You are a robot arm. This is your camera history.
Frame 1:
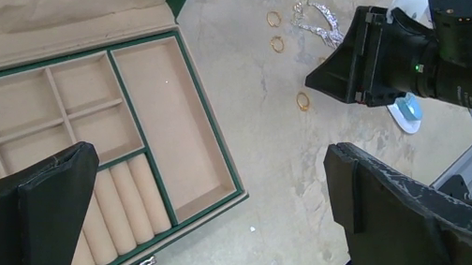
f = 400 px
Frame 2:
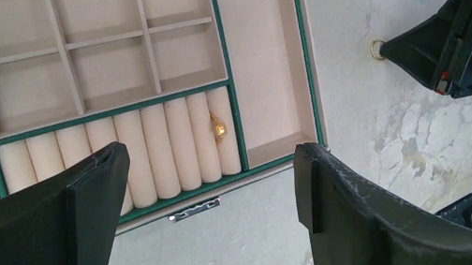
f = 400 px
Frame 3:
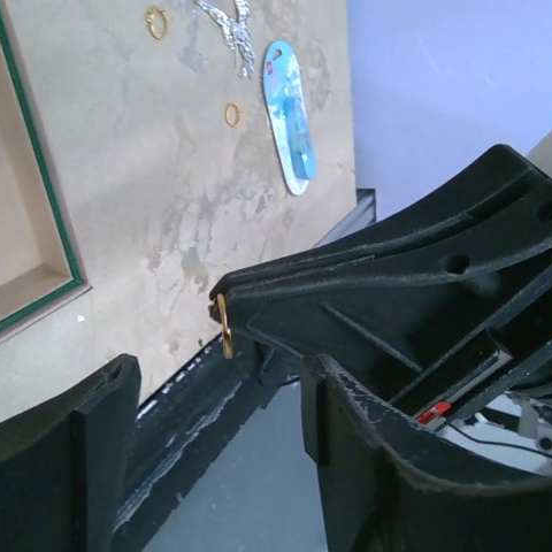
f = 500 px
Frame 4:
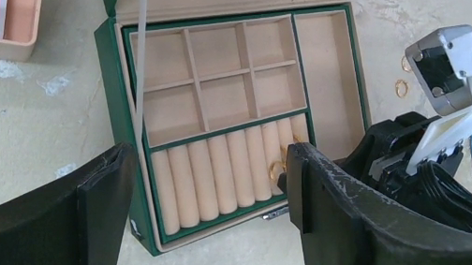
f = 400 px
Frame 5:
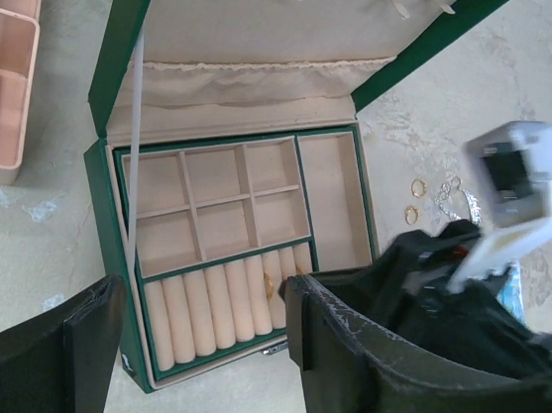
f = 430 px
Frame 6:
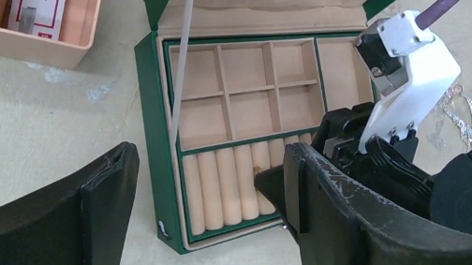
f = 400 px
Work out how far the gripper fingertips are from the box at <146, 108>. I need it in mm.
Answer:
207
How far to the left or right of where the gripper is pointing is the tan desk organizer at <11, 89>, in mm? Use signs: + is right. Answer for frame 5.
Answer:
-145
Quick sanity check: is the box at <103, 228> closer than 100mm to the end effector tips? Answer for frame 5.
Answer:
No
